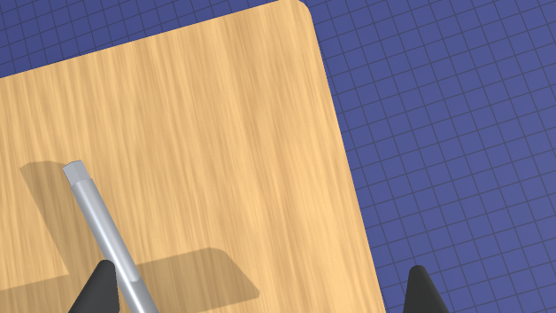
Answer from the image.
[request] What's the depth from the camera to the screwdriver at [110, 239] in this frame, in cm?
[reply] 19.5cm
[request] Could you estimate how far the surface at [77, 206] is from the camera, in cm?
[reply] 21.3cm
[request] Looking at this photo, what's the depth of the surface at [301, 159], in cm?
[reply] 20.3cm
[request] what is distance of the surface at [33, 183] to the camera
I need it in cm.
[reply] 21.7cm
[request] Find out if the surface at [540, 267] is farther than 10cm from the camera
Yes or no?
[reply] yes
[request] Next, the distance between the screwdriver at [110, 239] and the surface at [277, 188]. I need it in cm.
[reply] 7.6cm
